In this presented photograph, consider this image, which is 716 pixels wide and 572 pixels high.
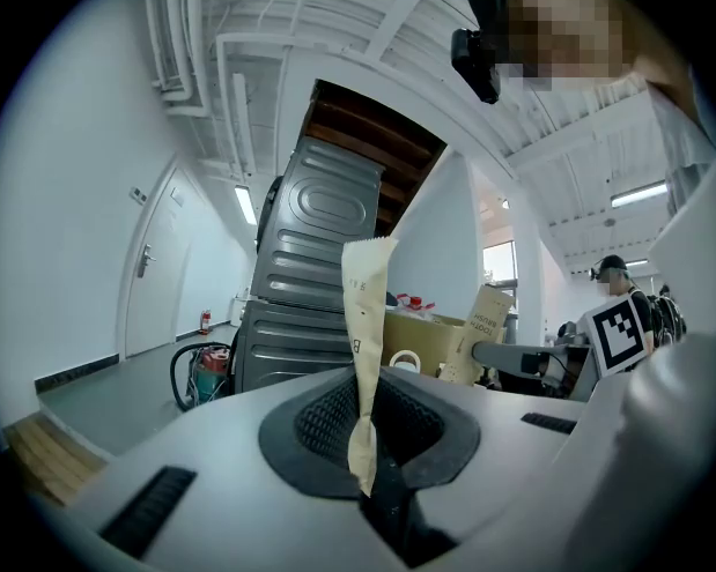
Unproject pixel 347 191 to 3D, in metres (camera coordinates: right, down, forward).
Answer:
(-0.052, -0.461, 0.781)

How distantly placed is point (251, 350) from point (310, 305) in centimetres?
28.6

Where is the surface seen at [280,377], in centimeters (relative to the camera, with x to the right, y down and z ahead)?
(-30.3, 35.8, 60.8)

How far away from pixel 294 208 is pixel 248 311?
0.454 m

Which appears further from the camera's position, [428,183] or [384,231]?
[384,231]

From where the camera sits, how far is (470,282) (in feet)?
3.706

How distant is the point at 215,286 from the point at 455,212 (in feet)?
13.440

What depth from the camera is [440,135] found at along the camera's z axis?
111.9 centimetres

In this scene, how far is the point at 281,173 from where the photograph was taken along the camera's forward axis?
185.5 cm

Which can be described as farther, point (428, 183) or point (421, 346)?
point (428, 183)

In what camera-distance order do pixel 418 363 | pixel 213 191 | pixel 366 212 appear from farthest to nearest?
pixel 213 191 > pixel 366 212 > pixel 418 363

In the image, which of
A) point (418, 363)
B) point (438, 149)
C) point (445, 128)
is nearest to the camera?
point (418, 363)

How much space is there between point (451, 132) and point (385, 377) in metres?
1.818

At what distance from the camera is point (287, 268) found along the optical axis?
653 millimetres

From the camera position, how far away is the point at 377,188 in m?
0.856

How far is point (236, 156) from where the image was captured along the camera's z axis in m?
1.409

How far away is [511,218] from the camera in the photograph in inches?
59.66

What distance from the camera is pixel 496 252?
13.465ft

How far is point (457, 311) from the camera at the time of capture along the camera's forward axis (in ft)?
3.892

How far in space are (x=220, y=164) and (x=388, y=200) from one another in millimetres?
2117

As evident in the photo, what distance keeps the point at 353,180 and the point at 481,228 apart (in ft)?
3.588

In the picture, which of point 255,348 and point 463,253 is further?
point 463,253

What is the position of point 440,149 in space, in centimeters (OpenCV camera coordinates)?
(79.6, -133.3, 133.5)
